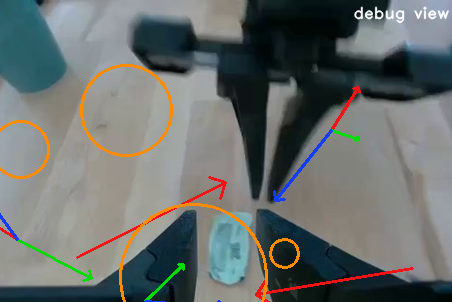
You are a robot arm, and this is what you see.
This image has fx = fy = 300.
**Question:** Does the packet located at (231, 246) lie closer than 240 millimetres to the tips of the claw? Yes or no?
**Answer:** Yes.

